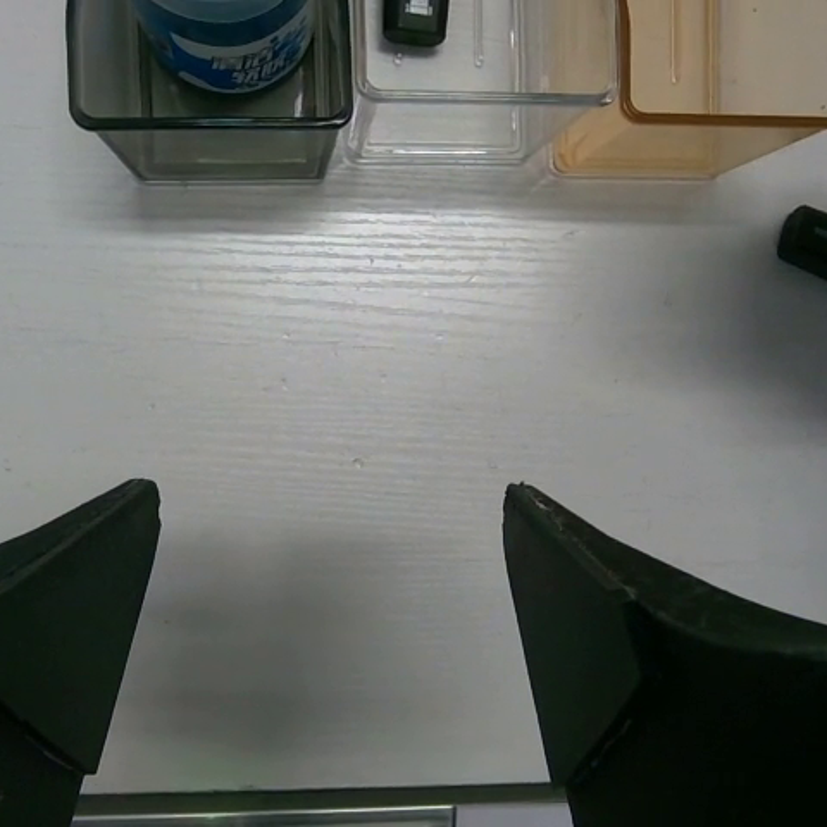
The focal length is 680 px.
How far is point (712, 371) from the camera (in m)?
0.278
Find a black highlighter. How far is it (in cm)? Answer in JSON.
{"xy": [424, 33], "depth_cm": 24.8}
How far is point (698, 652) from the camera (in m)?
0.064
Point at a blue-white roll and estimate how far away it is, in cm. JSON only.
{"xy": [221, 43], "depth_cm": 21.0}
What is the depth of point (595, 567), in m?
0.094
